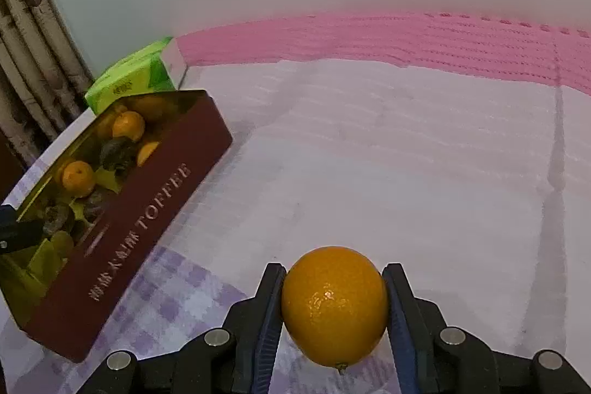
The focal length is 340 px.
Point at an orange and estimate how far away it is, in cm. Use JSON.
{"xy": [334, 295], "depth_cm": 9.5}
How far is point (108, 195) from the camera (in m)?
0.24
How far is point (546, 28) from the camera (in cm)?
30.7
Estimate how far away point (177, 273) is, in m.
0.19
